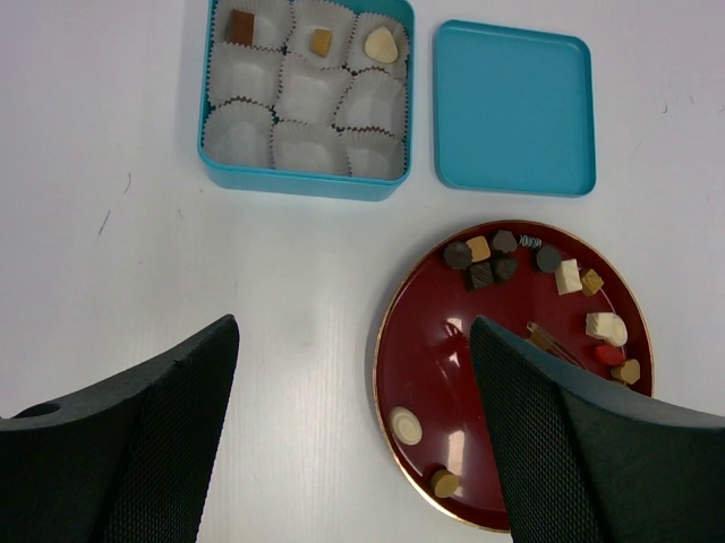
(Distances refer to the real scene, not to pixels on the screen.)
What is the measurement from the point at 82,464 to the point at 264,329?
350 mm

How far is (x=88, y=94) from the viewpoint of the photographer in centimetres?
40.1

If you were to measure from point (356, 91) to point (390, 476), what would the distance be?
1.225 ft

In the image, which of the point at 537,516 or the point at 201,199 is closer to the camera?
the point at 537,516

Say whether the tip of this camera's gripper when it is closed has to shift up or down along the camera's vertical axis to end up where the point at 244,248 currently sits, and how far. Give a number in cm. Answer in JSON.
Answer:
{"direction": "up", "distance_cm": 4.2}

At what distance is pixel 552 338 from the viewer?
46.4 cm

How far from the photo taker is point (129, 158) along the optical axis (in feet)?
1.32

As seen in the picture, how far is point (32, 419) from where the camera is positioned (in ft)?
0.23

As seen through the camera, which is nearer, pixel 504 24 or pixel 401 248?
pixel 401 248

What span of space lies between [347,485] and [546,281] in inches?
11.36

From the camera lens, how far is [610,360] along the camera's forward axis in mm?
463

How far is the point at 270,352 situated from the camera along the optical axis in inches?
16.18

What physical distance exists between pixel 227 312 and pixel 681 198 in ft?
1.74

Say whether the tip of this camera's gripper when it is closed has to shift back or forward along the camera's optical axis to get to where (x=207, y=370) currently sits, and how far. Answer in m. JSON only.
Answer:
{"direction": "back", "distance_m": 0.029}

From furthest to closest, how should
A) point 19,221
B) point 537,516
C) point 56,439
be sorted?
point 19,221 → point 537,516 → point 56,439

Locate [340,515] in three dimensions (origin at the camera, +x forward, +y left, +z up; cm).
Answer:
(40.9, 2.2, -22.4)

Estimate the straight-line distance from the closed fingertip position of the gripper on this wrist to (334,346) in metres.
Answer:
0.28

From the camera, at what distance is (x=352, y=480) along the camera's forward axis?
0.41 meters

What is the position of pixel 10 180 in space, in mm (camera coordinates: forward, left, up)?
(381, 306, 81)

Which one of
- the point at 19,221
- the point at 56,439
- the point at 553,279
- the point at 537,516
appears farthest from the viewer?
the point at 553,279

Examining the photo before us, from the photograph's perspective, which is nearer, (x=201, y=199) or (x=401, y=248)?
(x=201, y=199)

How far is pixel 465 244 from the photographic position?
438mm

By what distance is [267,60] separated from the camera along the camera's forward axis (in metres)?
0.42

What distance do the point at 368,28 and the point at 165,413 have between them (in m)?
0.44

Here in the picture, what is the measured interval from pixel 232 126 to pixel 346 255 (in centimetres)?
16.1

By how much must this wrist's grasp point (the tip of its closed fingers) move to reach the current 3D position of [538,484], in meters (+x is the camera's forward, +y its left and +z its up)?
(-0.053, -0.042, -0.028)

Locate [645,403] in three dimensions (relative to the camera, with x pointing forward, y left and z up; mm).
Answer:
(80, -51, -24)
